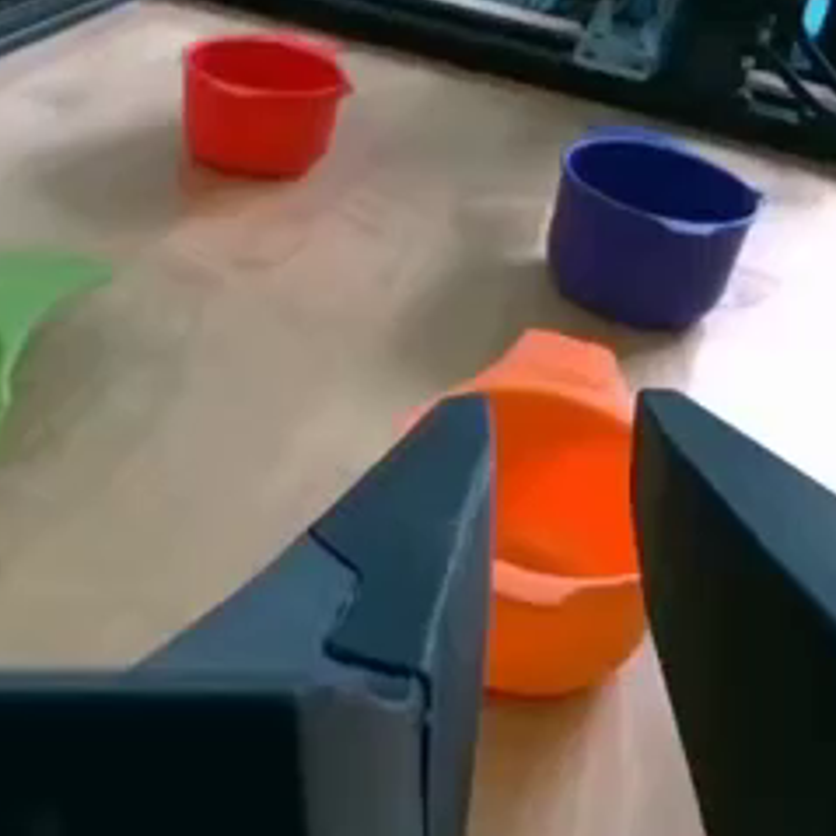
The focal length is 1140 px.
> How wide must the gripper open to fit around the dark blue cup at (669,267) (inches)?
3.0
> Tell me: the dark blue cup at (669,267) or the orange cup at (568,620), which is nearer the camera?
orange cup
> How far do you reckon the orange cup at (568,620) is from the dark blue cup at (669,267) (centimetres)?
21.3
